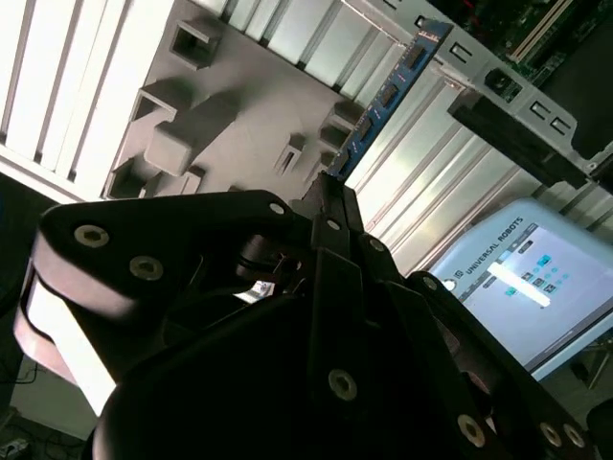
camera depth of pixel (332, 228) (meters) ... 0.122
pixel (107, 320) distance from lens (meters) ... 0.071
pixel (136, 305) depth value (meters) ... 0.069
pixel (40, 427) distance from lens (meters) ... 2.084
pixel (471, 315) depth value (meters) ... 0.117
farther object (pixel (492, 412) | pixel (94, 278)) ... pixel (492, 412)
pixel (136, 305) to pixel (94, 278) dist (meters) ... 0.009
